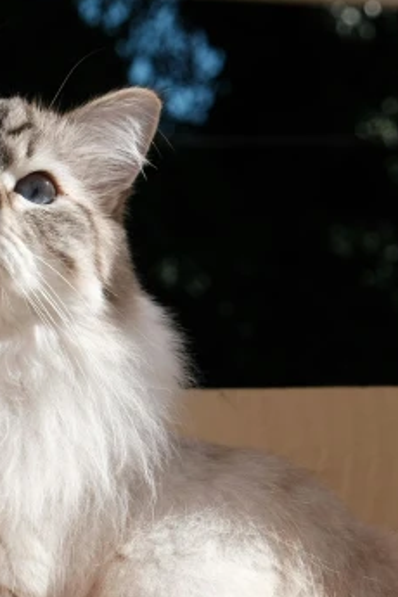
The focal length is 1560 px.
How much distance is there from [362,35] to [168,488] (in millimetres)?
7679

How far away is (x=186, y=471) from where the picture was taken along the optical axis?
7.82ft

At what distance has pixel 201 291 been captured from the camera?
8829mm

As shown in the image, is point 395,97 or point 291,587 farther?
point 395,97

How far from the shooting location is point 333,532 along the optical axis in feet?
7.41

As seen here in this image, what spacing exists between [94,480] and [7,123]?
0.65 meters

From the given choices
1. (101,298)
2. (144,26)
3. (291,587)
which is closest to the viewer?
(291,587)

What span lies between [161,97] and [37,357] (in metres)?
0.67

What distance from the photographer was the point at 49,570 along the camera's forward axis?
213 cm

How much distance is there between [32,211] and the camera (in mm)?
2453

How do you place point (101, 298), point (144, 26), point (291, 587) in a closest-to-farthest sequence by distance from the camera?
point (291, 587) → point (101, 298) → point (144, 26)

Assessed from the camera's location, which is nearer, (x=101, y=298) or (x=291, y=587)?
(x=291, y=587)

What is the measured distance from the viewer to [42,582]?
2114 millimetres

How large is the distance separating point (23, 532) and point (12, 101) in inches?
33.7

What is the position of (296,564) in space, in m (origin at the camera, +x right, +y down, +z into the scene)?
(0.14, 0.37, 2.16)

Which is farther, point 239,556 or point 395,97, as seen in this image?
point 395,97

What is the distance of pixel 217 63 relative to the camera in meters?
9.47

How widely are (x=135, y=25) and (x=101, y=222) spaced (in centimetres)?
703

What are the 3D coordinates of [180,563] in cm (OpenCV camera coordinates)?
(-3, 37, 217)

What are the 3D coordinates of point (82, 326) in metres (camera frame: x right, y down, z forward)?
(-0.18, 0.04, 2.45)

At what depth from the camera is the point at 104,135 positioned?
275cm

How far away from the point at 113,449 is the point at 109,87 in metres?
6.74

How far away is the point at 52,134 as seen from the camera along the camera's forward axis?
2665 millimetres
